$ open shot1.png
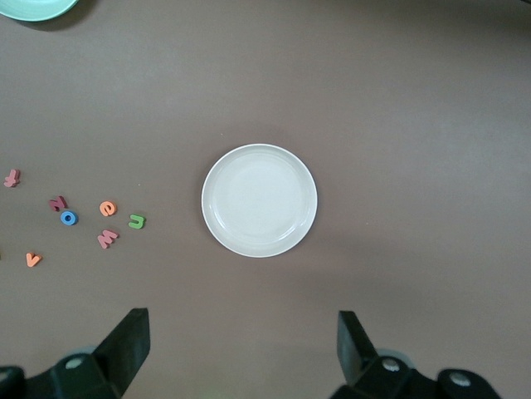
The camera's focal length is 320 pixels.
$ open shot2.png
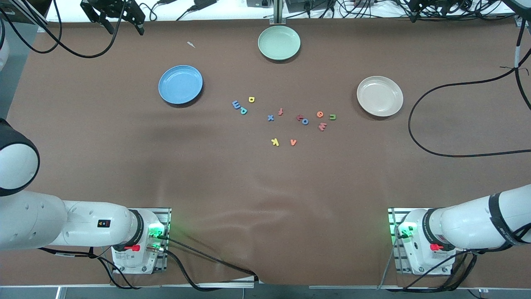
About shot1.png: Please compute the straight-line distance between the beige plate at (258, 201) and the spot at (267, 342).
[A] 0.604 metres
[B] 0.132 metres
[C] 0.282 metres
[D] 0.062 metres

[C] 0.282 metres

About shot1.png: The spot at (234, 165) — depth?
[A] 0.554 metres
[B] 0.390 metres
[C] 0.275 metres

[A] 0.554 metres

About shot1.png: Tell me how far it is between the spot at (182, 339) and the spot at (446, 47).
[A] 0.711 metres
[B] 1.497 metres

[A] 0.711 metres

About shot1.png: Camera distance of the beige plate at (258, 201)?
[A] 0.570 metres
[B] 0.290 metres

[A] 0.570 metres

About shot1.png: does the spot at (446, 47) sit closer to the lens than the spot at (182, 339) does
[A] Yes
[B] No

[A] Yes

